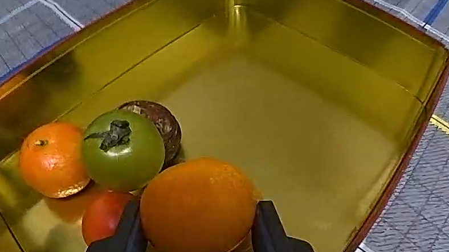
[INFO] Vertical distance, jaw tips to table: 3.6 cm
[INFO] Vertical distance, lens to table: 15.8 cm
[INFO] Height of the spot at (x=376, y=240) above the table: 0.0 cm
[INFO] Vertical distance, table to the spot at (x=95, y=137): 5.1 cm
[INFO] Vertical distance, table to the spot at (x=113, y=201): 2.8 cm
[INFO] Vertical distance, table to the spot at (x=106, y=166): 4.5 cm
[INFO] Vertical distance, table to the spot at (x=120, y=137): 5.2 cm
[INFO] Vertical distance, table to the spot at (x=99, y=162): 4.6 cm
